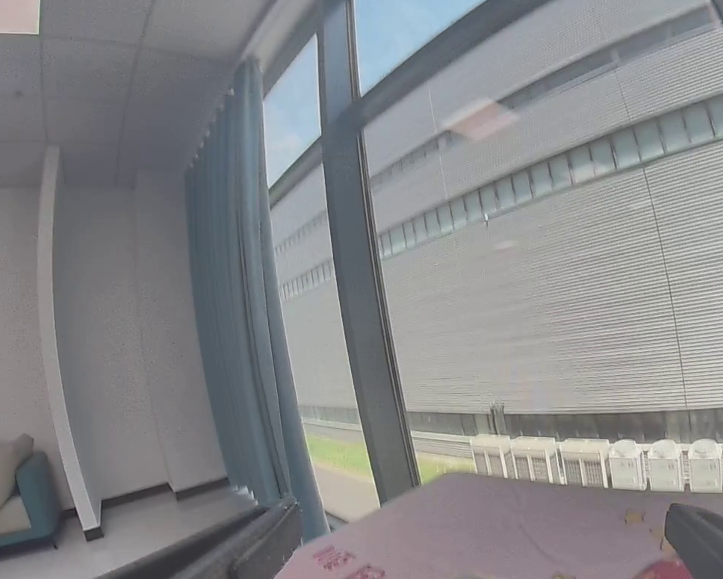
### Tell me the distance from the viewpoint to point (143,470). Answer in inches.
Around 121.0 in.

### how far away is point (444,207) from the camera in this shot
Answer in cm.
Around 137.2 cm.

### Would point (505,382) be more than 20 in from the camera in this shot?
Yes.

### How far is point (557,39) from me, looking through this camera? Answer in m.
Around 0.958 m.

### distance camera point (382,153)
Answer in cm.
Around 165.4 cm.

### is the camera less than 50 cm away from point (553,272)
No.

